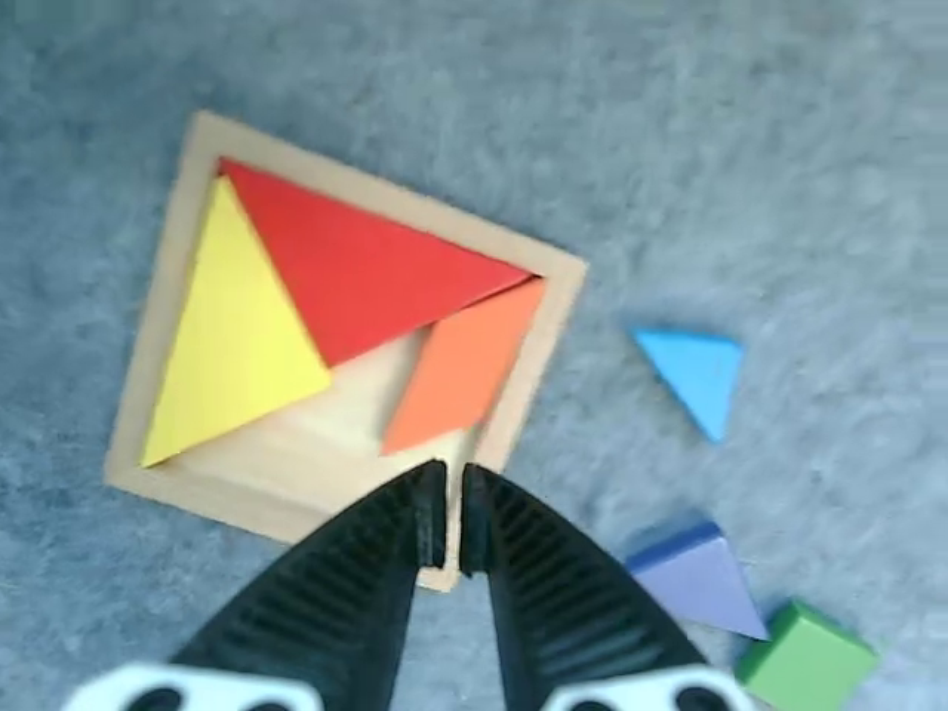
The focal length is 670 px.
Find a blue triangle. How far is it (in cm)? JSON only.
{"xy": [692, 374], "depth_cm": 20.7}
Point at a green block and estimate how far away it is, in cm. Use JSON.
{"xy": [806, 659], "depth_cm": 23.3}
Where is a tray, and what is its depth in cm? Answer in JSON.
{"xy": [317, 445], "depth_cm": 22.4}
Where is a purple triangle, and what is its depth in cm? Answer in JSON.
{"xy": [696, 576], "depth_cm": 22.7}
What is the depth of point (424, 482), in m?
0.12
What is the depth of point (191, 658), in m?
0.08
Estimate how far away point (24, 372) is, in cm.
21.9
